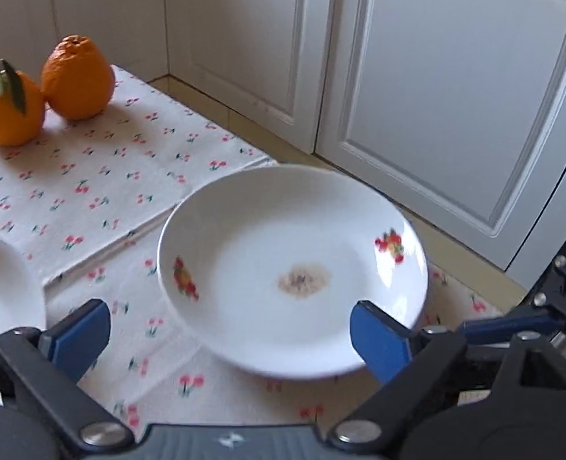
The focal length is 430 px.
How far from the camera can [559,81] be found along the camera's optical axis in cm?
61.5

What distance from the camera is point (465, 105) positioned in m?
0.780

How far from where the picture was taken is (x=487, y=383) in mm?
90

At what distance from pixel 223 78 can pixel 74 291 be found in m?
1.065

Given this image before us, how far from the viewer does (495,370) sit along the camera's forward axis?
8.9cm

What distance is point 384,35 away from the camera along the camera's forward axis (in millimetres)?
814

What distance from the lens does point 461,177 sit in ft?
2.870

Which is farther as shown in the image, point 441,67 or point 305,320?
point 441,67

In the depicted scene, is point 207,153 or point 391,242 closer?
point 391,242

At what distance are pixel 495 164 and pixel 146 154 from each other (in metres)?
0.701

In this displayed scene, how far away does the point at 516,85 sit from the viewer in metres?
0.681

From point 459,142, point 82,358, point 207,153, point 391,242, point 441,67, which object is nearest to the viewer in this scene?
point 82,358

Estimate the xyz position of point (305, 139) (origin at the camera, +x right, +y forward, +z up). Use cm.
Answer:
(6.3, 113.4, 24.0)

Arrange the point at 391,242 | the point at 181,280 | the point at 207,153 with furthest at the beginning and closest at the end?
the point at 207,153 → the point at 391,242 → the point at 181,280

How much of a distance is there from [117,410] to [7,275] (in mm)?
122

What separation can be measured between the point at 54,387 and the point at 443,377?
0.076 metres

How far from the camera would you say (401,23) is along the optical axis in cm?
77.1

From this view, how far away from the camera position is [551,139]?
68.7 centimetres

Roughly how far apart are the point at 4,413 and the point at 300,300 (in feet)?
0.780

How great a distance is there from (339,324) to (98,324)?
0.181 metres

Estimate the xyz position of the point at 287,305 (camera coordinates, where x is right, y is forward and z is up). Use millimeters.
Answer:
(3, 282, -50)

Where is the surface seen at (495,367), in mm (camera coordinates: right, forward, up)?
(50, 89, -32)

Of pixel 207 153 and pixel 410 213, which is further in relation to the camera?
pixel 410 213
